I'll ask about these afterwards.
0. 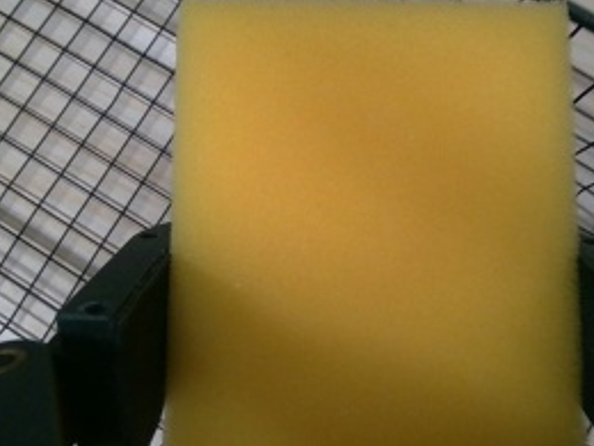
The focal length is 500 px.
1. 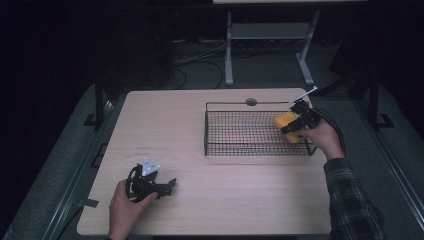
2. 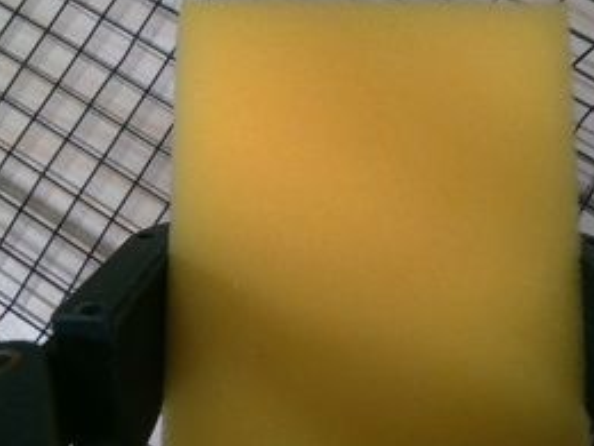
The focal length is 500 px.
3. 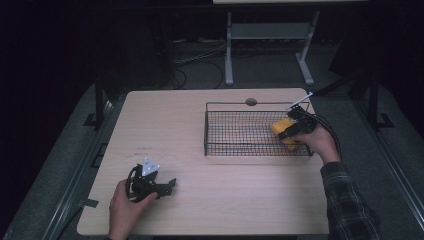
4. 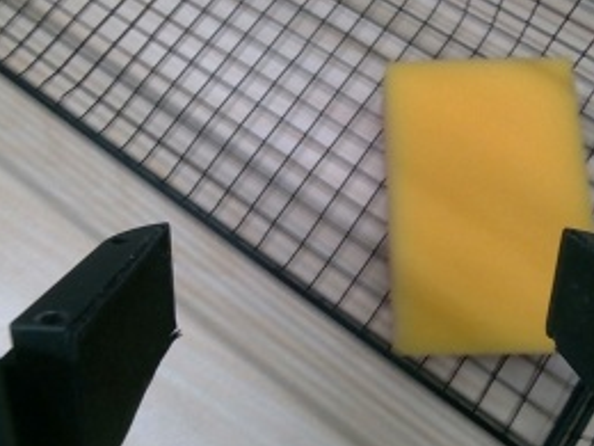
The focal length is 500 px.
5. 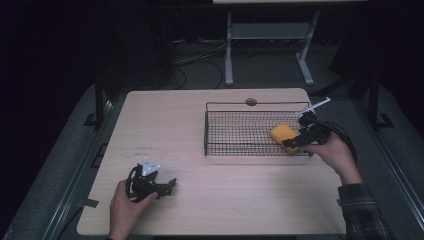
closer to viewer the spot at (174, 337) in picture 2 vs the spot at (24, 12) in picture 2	The spot at (174, 337) in picture 2.
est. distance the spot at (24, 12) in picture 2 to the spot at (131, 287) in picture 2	13.5 cm.
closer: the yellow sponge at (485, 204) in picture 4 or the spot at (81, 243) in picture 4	The yellow sponge at (485, 204) in picture 4.
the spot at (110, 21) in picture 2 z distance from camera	15.8 cm.
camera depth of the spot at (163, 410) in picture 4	19.8 cm.
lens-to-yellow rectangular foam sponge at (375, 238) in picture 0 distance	7.9 cm.
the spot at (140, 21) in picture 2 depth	15.9 cm.
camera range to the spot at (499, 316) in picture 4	16.3 cm.
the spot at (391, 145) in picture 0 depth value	7.9 cm.
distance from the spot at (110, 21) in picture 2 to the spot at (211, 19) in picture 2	9.4 cm.
